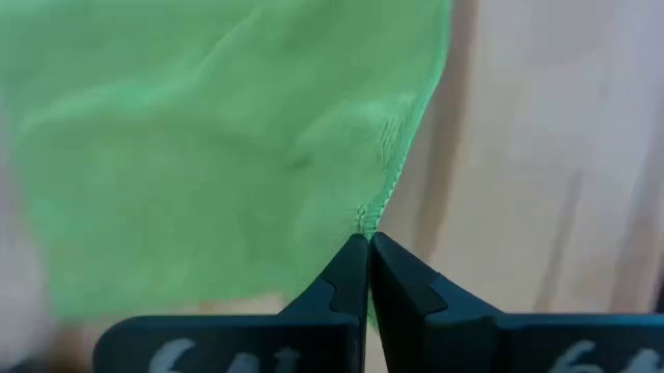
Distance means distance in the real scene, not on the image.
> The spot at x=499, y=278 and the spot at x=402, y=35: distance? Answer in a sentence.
Between the spot at x=499, y=278 and the spot at x=402, y=35, the distance is 15.6 centimetres.
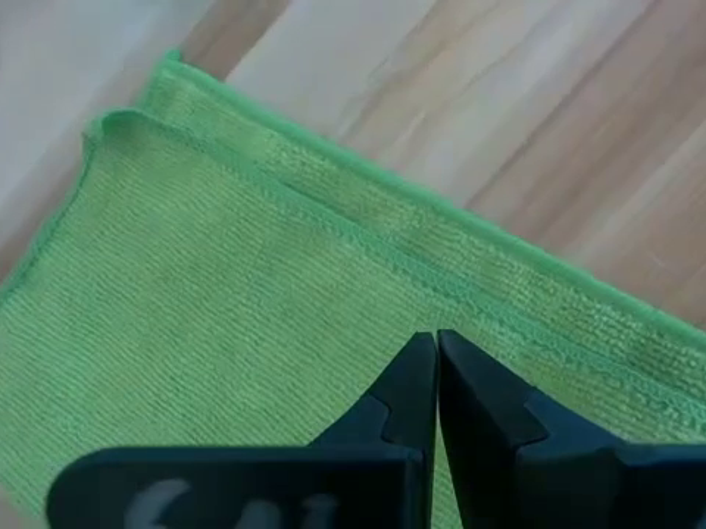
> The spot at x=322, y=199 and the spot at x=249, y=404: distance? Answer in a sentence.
Between the spot at x=322, y=199 and the spot at x=249, y=404, the distance is 7.0 centimetres.
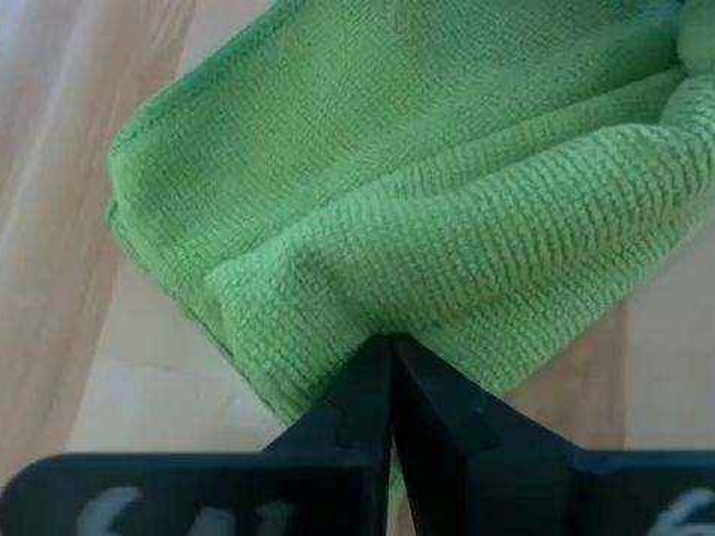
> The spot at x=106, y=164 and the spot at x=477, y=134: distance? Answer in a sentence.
Between the spot at x=106, y=164 and the spot at x=477, y=134, the distance is 10.9 centimetres.
